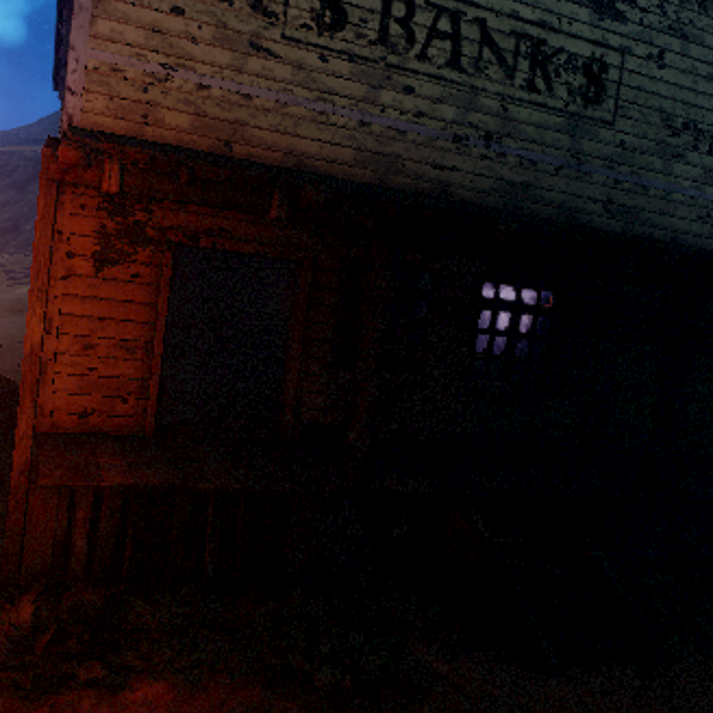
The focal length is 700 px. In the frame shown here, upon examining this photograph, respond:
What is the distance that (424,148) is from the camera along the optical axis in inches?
348

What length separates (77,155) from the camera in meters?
4.98

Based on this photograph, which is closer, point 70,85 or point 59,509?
point 59,509

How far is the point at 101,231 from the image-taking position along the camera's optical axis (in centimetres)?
728

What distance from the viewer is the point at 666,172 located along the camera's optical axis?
10533mm

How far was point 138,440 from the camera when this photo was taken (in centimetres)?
738

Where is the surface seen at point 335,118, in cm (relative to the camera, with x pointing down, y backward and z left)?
(-286, -828, 29)

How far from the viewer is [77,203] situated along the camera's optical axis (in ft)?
23.5

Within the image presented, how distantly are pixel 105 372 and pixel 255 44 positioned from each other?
4073 millimetres

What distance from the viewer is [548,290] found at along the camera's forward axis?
32.6ft

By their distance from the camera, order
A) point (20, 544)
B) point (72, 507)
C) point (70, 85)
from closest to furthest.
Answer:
1. point (20, 544)
2. point (72, 507)
3. point (70, 85)

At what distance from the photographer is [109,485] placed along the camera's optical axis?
5713 millimetres

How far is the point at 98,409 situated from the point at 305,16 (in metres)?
5.09

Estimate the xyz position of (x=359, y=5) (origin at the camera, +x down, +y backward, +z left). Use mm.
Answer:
(-4192, -8252, 0)

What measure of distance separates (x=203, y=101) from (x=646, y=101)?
6.44 meters

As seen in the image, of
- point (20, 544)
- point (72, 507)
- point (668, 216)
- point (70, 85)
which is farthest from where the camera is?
point (668, 216)

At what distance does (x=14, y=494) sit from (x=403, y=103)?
6276 millimetres

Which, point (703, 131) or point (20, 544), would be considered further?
point (703, 131)

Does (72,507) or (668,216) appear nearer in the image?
(72,507)

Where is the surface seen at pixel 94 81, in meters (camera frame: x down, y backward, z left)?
(-2.91, -7.10, 2.79)

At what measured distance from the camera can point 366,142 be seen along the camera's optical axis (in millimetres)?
8484

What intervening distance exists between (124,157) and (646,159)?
735 cm

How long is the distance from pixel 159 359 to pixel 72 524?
92.5 inches
